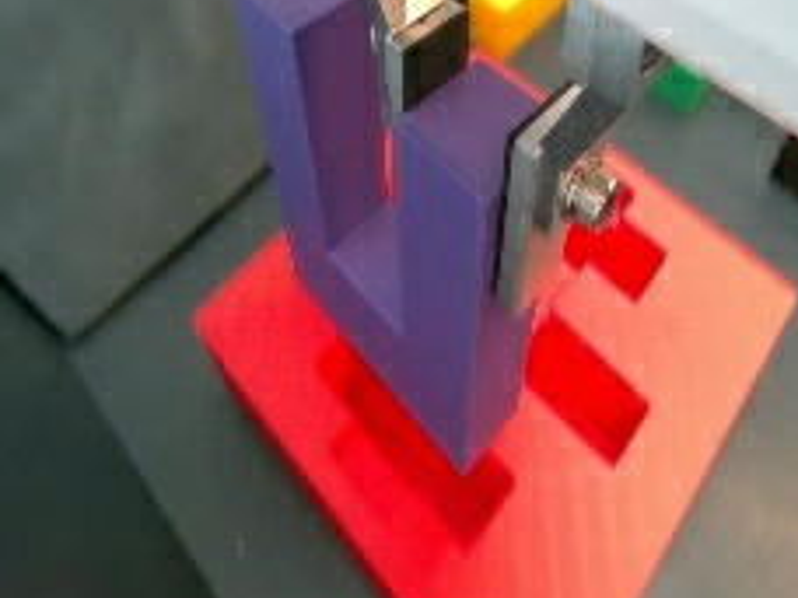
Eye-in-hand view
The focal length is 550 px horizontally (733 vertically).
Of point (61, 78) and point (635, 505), point (61, 78) is higher.
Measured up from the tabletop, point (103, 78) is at 7 cm.
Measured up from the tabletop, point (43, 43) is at 9 cm.
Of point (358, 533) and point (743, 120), point (743, 120) is lower.
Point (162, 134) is 4 cm above the tabletop.
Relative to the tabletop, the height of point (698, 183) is 0 cm.
